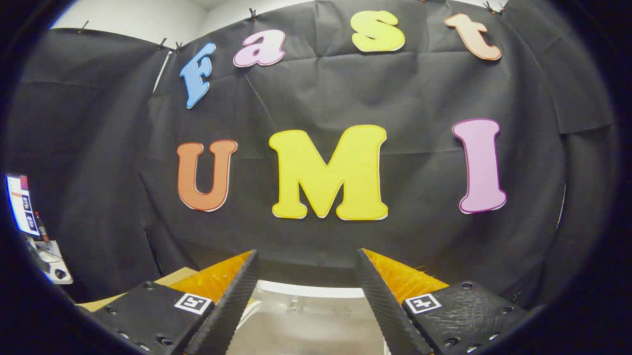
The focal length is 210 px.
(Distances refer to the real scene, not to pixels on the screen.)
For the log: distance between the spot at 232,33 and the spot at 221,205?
Around 87.2 cm
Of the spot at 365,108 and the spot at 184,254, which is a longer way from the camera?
The spot at 184,254
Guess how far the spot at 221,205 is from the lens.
Around 67.1 cm
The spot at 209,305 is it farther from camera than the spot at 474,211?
No
